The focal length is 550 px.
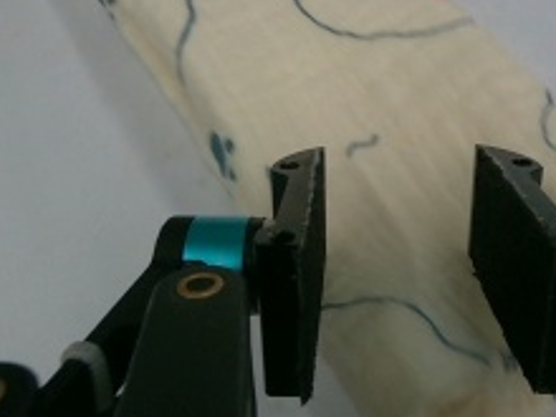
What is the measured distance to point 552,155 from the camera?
0.351ft

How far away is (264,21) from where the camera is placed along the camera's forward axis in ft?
0.54

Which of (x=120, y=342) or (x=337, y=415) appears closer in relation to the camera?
(x=120, y=342)

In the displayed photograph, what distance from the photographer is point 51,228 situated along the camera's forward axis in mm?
159

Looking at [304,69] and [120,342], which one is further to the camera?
[304,69]

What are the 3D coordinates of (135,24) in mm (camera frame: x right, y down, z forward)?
(-44, -58, 175)

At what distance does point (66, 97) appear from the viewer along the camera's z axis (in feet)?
0.58

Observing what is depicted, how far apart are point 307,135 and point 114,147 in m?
0.06

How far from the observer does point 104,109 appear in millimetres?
171

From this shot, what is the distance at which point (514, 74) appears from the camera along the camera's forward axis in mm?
123

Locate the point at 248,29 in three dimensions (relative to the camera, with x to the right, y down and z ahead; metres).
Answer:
(-0.008, -0.054, 0.163)

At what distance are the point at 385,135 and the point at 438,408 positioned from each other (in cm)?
6.2

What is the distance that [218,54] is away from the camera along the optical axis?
16.0 cm

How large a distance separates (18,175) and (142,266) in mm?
55

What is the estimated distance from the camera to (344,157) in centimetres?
12.6

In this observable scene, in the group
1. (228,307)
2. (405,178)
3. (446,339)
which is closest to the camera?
(228,307)

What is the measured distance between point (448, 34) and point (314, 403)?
9.7 centimetres
